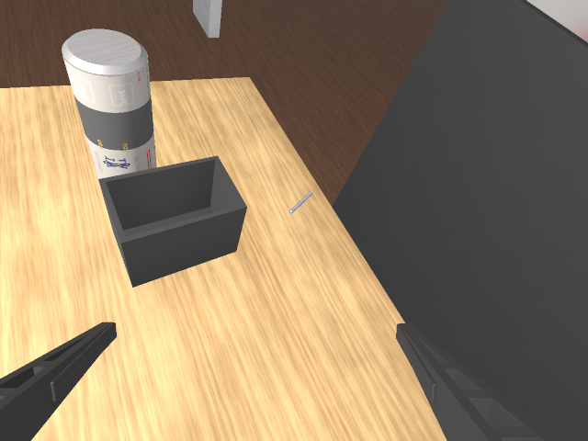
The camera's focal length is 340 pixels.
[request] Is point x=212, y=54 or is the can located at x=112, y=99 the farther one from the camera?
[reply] That's point x=212, y=54.
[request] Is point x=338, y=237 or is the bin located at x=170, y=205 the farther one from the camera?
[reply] That's point x=338, y=237.
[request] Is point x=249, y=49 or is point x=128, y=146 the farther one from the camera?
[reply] That's point x=249, y=49.
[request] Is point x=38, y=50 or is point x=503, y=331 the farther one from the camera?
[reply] That's point x=38, y=50.
